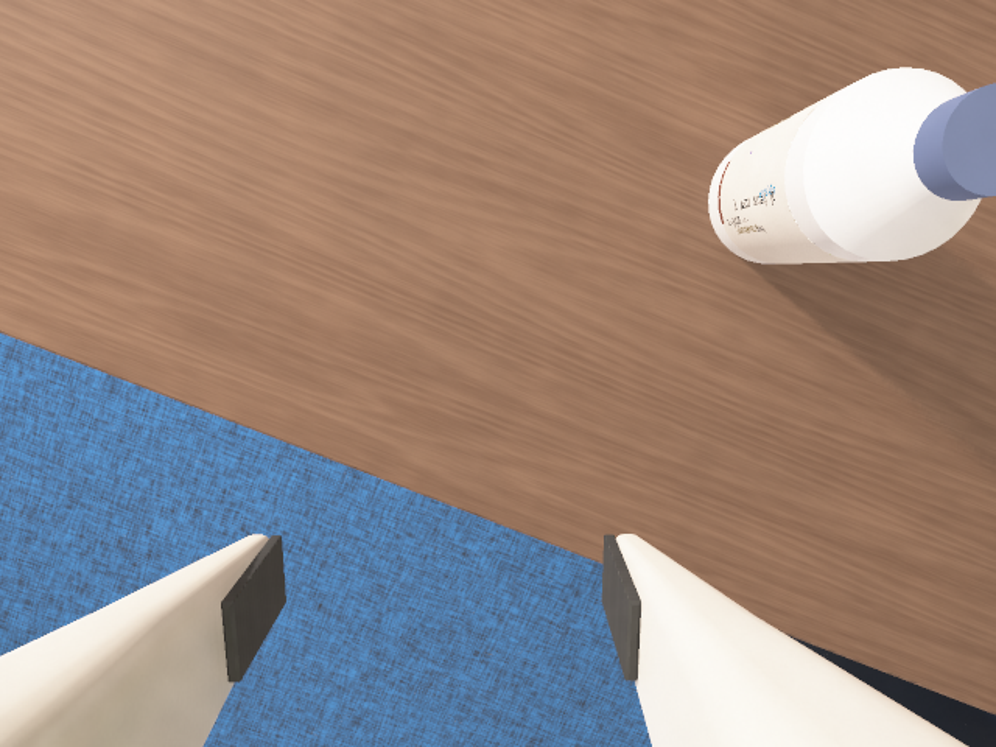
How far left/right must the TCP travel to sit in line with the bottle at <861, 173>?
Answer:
Looks like 12.8 cm to the right.
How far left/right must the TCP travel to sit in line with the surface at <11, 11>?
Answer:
Looks like 22.6 cm to the left.
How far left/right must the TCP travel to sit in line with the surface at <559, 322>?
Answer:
Looks like 4.4 cm to the right.
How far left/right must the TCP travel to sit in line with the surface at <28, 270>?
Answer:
Looks like 23.2 cm to the left.
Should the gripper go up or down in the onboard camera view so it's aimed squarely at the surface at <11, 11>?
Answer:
Head up to aim at the surface at <11, 11>.
